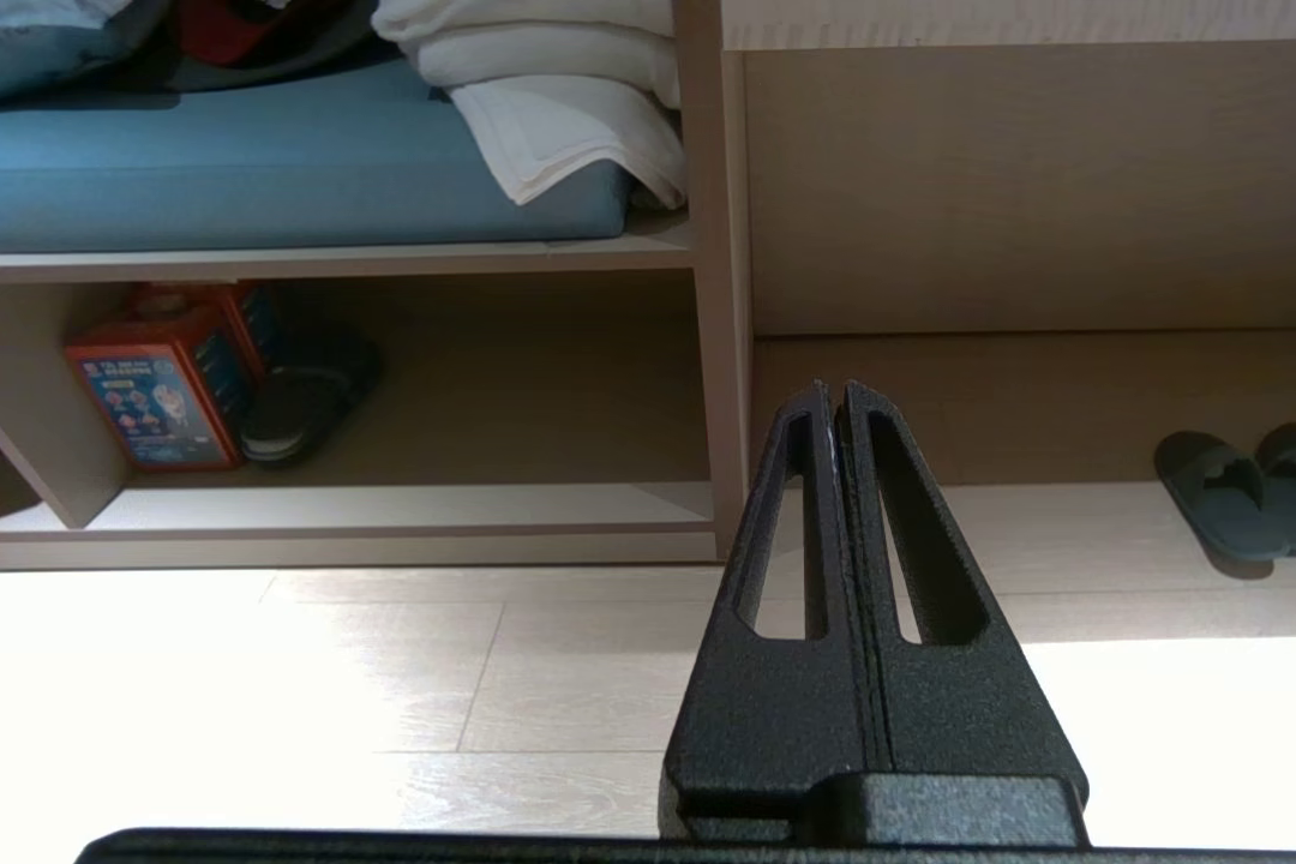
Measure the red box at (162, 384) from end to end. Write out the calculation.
Real size: about 20.1 cm
Edges: (139, 320), (194, 470)
Size in the image = sqrt((194 - 139)^2 + (470 - 320)^2) = 160 px
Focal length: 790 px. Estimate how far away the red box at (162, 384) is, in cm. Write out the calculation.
Depth = focal length * real size / size in the image = 790 * 20.1 / 160 = 99.2 cm
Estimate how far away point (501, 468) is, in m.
1.018
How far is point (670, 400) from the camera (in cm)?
111.9
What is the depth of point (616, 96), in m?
0.740
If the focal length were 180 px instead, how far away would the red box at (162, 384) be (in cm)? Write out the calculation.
Depth = focal length * real size / size in the image = 180 * 20.1 / 160 = 22.6 cm
